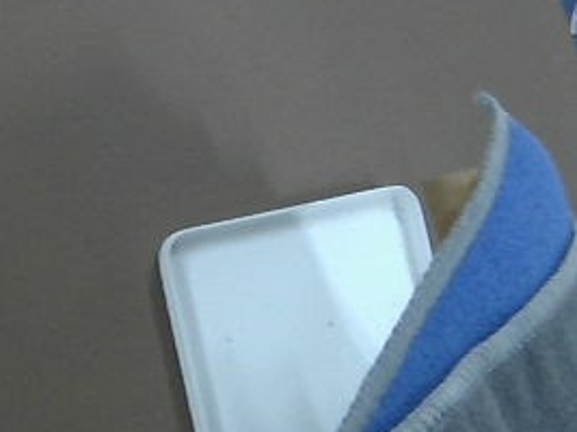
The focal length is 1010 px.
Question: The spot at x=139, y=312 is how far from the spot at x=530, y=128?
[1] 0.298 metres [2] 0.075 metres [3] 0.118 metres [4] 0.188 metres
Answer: [4] 0.188 metres

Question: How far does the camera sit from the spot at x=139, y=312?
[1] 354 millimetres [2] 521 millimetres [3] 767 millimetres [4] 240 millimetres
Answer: [1] 354 millimetres

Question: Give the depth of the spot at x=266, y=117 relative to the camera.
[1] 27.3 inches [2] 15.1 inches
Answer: [2] 15.1 inches

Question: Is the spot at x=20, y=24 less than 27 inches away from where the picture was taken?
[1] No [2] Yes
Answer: [2] Yes

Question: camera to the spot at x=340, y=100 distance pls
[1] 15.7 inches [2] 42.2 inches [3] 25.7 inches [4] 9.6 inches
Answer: [1] 15.7 inches

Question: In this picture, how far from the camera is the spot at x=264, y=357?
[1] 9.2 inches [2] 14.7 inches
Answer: [2] 14.7 inches

